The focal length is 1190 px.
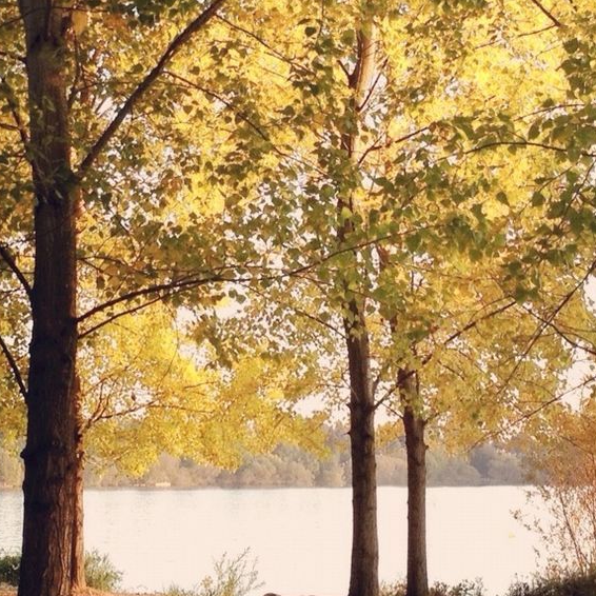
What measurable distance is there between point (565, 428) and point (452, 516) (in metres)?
34.1

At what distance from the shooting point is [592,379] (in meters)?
14.3

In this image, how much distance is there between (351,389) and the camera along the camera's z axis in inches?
689

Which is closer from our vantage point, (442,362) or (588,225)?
(588,225)

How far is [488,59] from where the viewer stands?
13.5 metres

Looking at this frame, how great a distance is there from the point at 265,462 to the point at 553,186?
6674cm

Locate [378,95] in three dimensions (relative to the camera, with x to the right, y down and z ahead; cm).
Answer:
(121, -304, 1766)

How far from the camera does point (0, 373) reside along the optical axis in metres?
17.5

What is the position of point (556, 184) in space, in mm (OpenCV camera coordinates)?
(2510, -1108, 11599)

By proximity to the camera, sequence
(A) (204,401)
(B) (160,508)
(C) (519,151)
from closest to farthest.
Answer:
(C) (519,151)
(A) (204,401)
(B) (160,508)

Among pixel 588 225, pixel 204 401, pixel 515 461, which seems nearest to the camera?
pixel 588 225

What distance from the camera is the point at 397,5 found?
40.5 feet

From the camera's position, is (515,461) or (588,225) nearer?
(588,225)

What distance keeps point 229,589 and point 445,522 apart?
27289 mm

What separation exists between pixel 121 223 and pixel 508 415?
8068 millimetres

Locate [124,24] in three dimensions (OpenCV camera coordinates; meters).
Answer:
(-1.55, -2.44, 10.41)

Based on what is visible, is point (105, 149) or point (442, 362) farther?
point (442, 362)

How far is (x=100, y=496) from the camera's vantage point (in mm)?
80448

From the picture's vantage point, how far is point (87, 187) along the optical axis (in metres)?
9.49

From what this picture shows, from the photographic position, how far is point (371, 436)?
17.3 metres

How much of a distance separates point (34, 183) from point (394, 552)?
35340 mm

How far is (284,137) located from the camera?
10894 mm

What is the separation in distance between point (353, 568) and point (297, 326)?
3.72 meters
